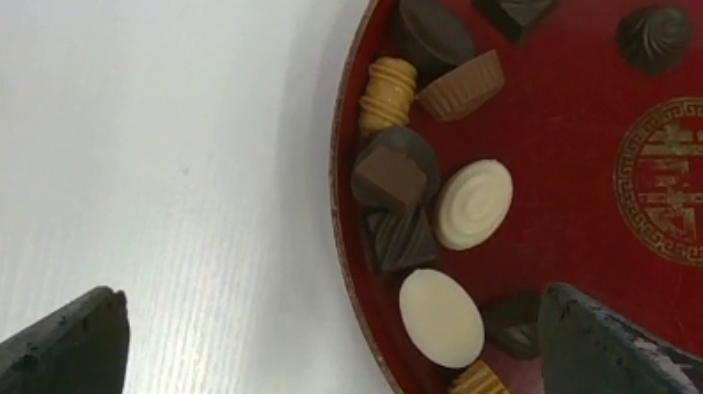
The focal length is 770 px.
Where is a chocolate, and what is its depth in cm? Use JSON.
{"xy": [474, 206], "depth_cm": 30.3}
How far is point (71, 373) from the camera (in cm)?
11.6
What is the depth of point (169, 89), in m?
0.32
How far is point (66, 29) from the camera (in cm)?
32.0
